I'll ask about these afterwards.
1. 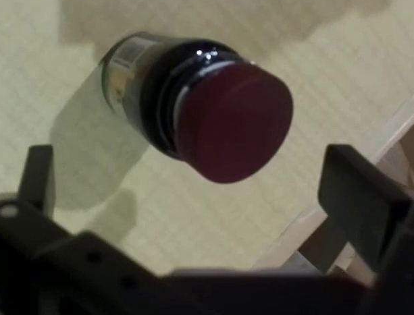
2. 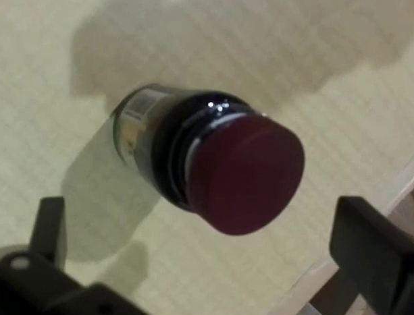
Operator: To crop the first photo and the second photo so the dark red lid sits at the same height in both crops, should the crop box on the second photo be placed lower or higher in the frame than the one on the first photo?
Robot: lower
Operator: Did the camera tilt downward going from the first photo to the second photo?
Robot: no
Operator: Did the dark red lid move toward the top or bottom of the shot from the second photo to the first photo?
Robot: top
